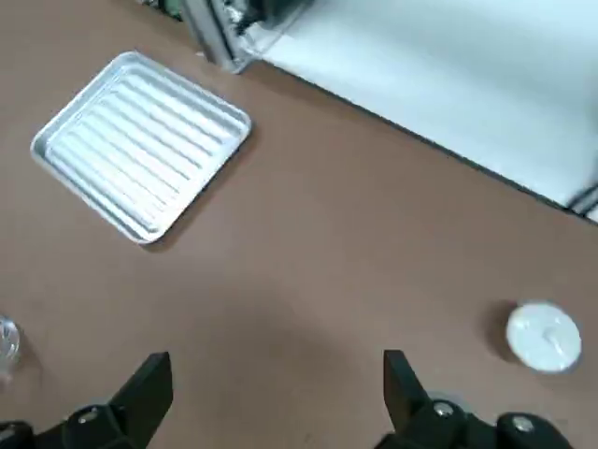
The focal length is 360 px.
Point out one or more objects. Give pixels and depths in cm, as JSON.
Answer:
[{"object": "small white disc", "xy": [543, 335], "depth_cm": 27.9}]

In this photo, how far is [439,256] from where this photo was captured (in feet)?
1.150

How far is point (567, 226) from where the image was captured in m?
0.341

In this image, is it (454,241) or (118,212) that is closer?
(454,241)

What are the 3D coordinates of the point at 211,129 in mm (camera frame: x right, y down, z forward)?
(-110, -120, 449)

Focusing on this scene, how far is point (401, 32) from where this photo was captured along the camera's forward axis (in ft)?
1.524

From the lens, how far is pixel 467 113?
1.327 feet

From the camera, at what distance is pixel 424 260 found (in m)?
0.352

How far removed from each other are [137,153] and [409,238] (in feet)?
1.130

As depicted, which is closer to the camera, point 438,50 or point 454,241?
point 454,241

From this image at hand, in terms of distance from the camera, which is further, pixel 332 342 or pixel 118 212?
pixel 118 212

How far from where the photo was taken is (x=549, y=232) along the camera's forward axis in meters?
0.342

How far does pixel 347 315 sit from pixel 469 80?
306 millimetres

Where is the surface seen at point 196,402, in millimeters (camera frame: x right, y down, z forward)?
(-98, 166, 339)

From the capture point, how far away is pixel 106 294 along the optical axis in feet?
1.295

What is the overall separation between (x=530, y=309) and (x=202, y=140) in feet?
1.258

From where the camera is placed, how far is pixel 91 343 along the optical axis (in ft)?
1.237

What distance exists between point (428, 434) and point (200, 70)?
51.0 centimetres
